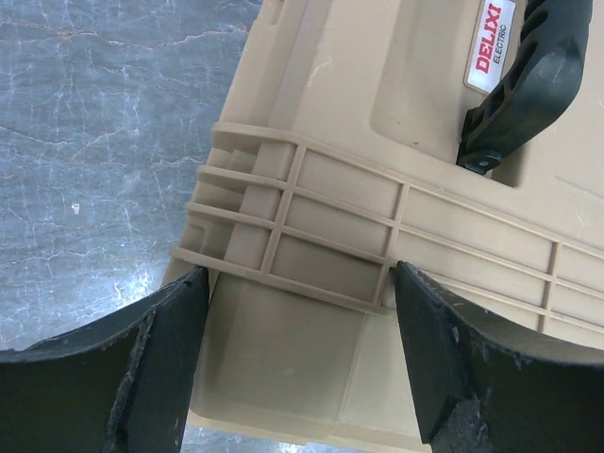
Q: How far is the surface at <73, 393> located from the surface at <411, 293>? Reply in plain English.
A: The 3D distance between the surface at <73, 393> and the surface at <411, 293> comes to 98 mm.
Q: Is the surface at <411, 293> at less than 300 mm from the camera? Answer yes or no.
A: yes
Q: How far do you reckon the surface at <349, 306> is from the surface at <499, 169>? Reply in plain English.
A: The straight-line distance between the surface at <349, 306> and the surface at <499, 169> is 109 mm.
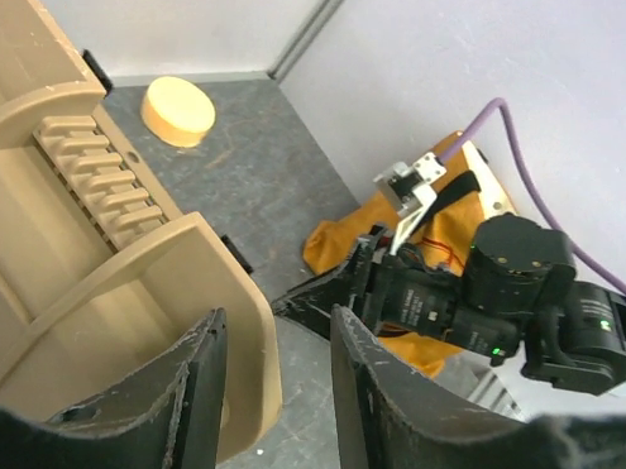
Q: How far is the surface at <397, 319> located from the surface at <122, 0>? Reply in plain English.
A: The 3D distance between the surface at <397, 319> and the surface at <122, 0> comes to 555 mm.
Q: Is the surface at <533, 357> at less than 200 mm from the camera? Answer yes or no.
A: no
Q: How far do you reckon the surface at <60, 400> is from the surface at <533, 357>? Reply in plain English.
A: The straight-line distance between the surface at <60, 400> and the surface at <533, 357> is 358 mm.
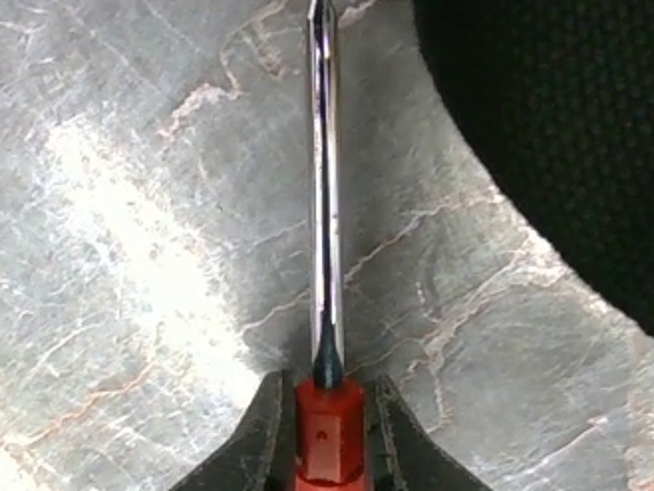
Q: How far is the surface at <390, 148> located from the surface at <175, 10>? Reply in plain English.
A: The 3D distance between the surface at <390, 148> and the surface at <175, 10> comes to 42 mm.
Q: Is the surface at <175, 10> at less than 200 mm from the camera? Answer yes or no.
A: yes
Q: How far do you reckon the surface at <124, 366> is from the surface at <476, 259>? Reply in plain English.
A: The straight-line distance between the surface at <124, 366> and the surface at <476, 259> is 72 mm.
